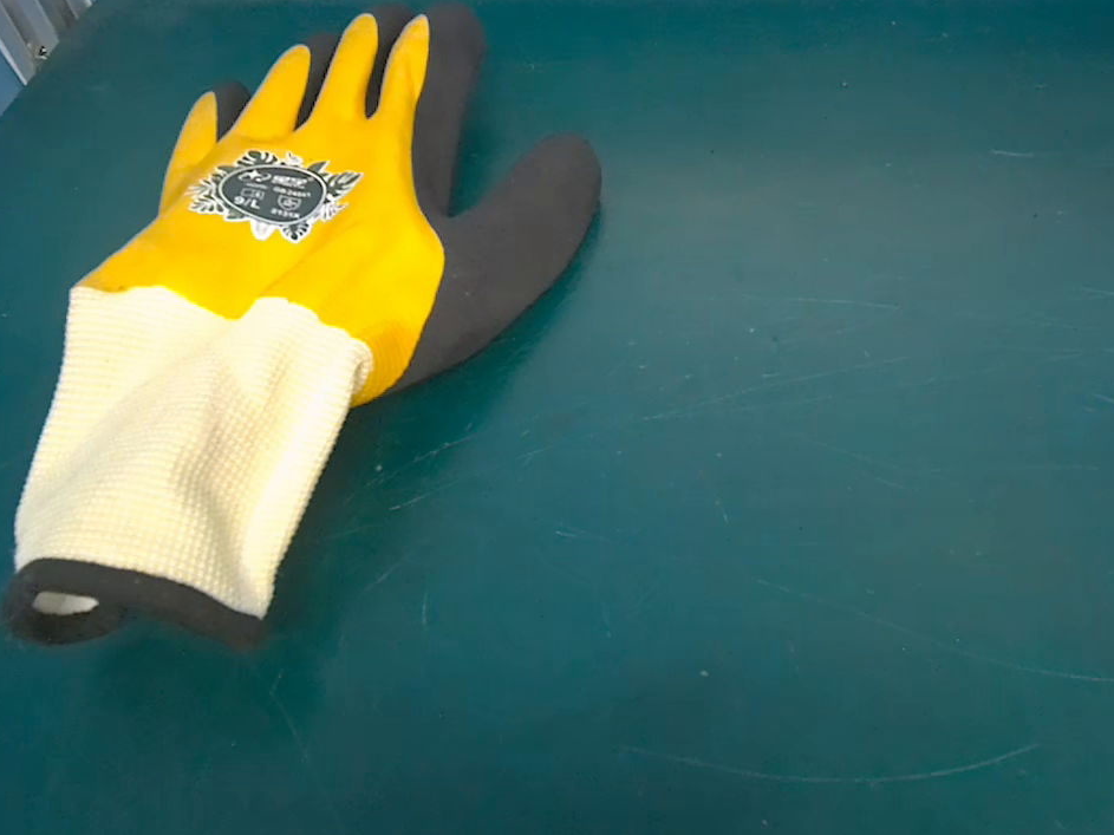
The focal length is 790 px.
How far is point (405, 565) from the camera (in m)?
0.191
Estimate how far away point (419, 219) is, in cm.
22.4
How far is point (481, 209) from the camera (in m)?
0.236
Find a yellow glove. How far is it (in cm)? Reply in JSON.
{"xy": [300, 289], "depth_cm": 19.9}
